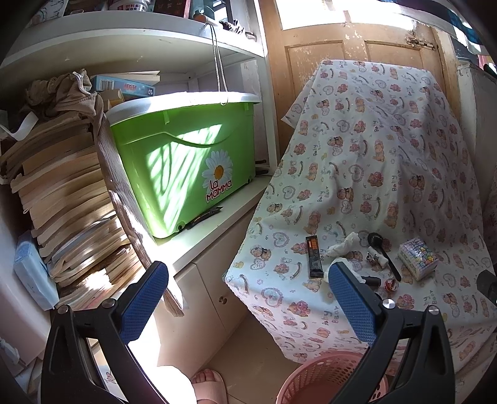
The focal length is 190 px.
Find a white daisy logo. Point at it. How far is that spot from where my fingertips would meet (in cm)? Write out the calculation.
Where the fingertips would meet: at (246, 257), depth: about 13.1 cm
White daisy logo: at (220, 164), depth: about 45.4 cm
Forward = object depth - fingertip depth = 45.4 - 13.1 = 32.3 cm
Right of the fingertips: about -6.6 cm
Down from the fingertips: about -13.8 cm
Distance = sqrt(forward^2 + right^2 + down^2) = sqrt(32.3^2 + (-6.6)^2 + (-13.8)^2) = 35.7 cm
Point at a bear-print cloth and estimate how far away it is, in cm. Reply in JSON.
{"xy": [375, 156], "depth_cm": 32.0}
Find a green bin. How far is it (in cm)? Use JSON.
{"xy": [185, 148], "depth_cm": 34.8}
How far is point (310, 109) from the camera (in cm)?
44.6
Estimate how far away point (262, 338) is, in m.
0.547
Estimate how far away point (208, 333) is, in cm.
43.8
